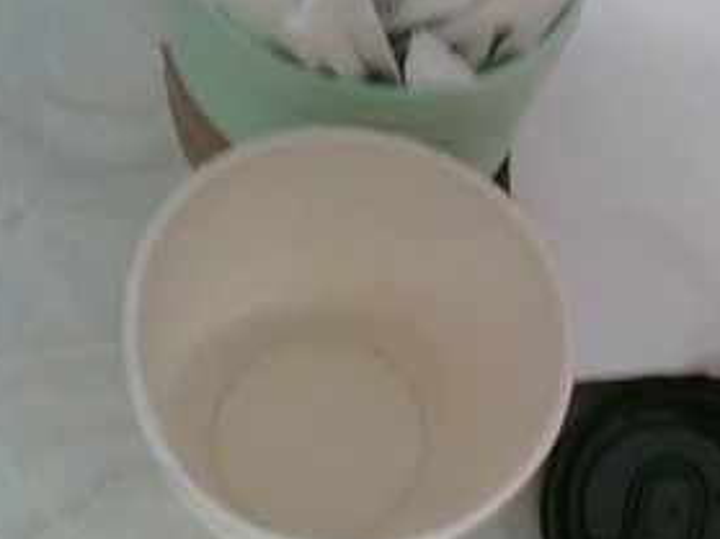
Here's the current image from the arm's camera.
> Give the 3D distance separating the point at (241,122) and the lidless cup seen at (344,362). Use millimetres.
84
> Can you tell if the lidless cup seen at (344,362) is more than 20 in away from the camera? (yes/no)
No.
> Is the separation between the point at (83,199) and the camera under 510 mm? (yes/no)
Yes.
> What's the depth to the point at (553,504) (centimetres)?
32.6
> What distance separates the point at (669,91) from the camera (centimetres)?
36.5
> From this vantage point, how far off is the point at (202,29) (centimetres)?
23.1
